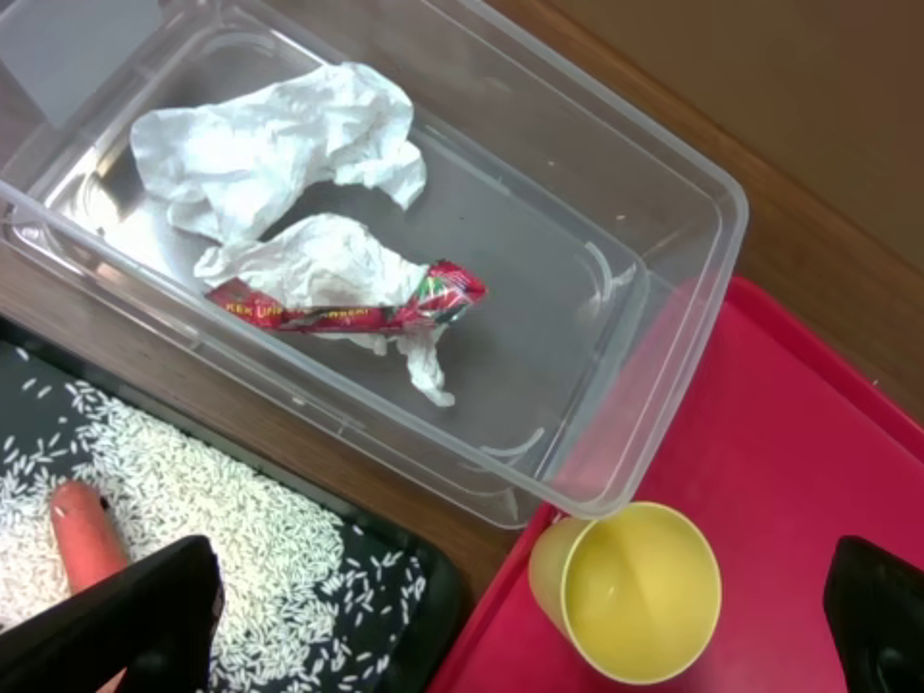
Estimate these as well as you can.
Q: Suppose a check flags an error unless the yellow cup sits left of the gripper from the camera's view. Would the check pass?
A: No
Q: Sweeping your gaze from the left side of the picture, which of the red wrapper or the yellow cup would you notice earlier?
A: The red wrapper
